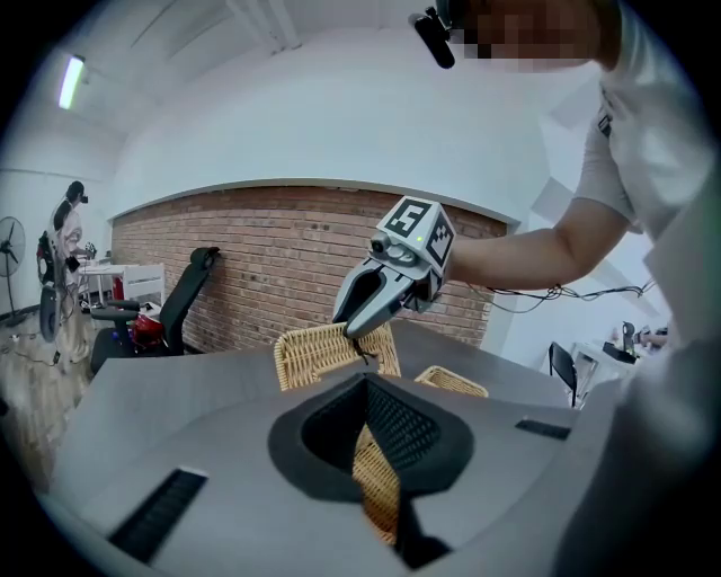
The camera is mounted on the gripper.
1. Estimate the camera's range to point (274, 318).
Roughly 41.6 in.
2. What depth would a depth sensor at the camera report for point (356, 312)?
About 8.1 in.
3. Checking: how far is point (329, 355) from my camera right now?
Point (329, 355) sits about 7.2 in away.
4. Which one is farther, camera-wise: point (470, 228) or point (224, 289)?
Probably point (224, 289).
5. Give the depth of point (433, 396) relative to the camera.
It's 2.9 in away.
